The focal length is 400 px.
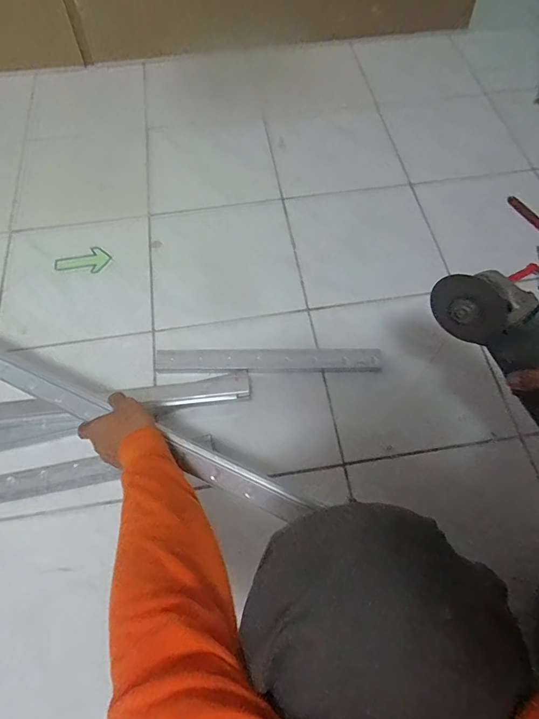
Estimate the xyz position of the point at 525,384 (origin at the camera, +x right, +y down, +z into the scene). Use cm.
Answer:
(28.5, 2.8, 44.5)

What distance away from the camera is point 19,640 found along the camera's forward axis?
559 mm

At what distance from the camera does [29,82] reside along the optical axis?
103.2 centimetres

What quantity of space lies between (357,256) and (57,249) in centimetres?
62.4

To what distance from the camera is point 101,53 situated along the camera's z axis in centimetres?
110.4

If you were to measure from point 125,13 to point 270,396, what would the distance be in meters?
1.056

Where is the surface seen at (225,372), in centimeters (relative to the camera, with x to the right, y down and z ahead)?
(-7.8, 2.2, 70.1)

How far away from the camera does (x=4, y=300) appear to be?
77.6 cm

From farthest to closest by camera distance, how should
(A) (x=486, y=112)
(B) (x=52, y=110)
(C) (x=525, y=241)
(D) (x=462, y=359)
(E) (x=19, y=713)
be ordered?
(B) (x=52, y=110)
(A) (x=486, y=112)
(C) (x=525, y=241)
(D) (x=462, y=359)
(E) (x=19, y=713)

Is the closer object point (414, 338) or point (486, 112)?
point (414, 338)

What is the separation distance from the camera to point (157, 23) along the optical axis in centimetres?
100.6

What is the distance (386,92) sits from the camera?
116.3cm

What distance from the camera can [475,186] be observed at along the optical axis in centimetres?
87.9

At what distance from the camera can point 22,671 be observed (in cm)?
54.6

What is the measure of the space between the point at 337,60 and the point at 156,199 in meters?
0.656

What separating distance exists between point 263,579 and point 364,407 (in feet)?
1.557

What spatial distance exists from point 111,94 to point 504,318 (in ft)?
3.801

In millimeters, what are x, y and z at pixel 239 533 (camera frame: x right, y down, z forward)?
(-45, 259, 593)

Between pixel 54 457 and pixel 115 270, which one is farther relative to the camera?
pixel 115 270

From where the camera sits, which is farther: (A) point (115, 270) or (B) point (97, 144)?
(B) point (97, 144)

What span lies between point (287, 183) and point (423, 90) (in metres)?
0.478

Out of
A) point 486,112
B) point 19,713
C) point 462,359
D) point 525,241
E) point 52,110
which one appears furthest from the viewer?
point 52,110

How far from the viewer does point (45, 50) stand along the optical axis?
1.111 metres
